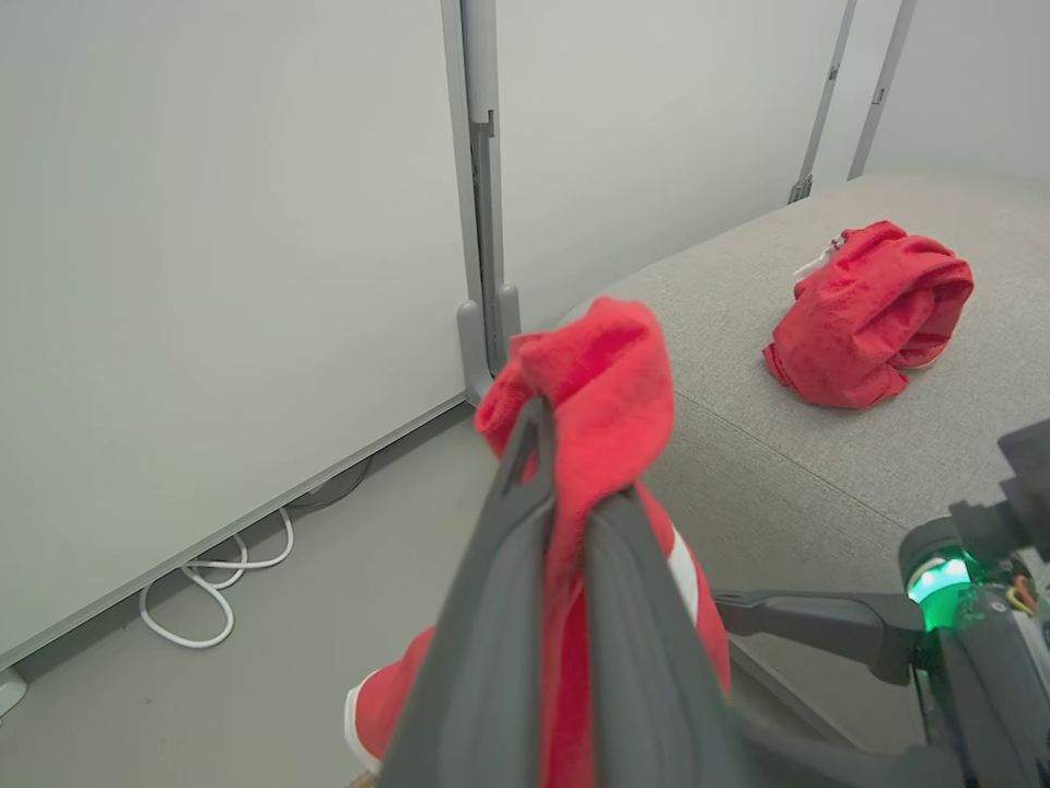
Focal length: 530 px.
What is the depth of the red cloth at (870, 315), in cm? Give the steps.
Real size: about 14.5 cm
Endpoints: (827, 404), (910, 235)
Size in pixels = sqrt((910 - 827)^2 + (404 - 235)^2) = 188 px
Depth = focal length * real size / size in pixels = 530 * 14.5 / 188 = 40.9 cm
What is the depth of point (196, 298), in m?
0.534
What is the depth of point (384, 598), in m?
0.683
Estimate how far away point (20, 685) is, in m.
0.565
